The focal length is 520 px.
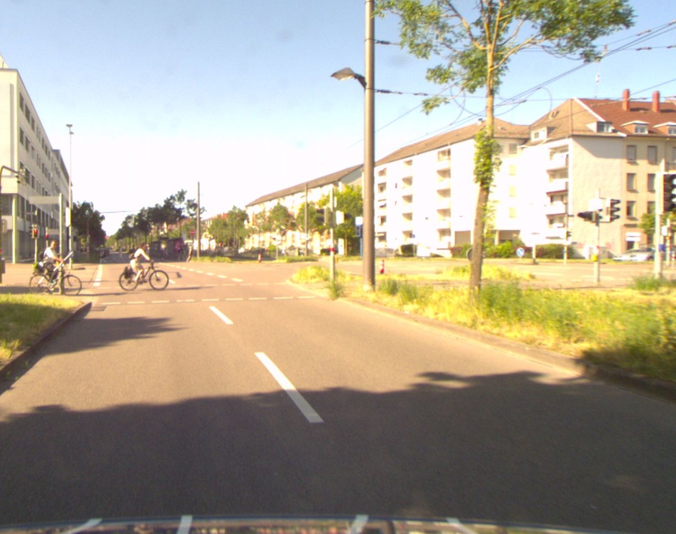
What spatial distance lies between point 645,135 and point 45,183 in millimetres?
74179

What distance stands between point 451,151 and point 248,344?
235 ft

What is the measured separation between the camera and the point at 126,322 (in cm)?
1081

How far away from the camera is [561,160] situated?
2694 inches

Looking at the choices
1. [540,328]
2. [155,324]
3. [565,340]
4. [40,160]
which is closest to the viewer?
[565,340]

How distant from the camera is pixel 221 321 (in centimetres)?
1116

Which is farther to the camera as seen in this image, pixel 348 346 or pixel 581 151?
pixel 581 151

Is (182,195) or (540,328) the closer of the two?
(540,328)

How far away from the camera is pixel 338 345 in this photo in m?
8.84

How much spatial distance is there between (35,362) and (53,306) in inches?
207

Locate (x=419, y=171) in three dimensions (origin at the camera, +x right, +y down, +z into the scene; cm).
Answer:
(1025, -1369, 8057)

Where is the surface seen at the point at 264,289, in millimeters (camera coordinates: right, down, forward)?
(-2798, 829, 18596)

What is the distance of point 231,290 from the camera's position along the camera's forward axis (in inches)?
723

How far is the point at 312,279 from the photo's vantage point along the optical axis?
2202cm

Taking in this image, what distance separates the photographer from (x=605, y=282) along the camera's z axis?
24.3m

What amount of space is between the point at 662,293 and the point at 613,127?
59.1 metres

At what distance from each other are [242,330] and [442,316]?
368 cm

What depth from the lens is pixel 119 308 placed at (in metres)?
13.3

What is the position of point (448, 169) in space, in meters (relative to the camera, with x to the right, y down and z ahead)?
(13.39, -13.12, 77.03)

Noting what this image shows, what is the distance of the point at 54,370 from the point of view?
6.43 m

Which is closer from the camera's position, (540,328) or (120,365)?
(120,365)

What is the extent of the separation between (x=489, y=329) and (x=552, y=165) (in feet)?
213

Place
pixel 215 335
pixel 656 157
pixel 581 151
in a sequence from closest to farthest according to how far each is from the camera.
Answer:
pixel 215 335 → pixel 581 151 → pixel 656 157
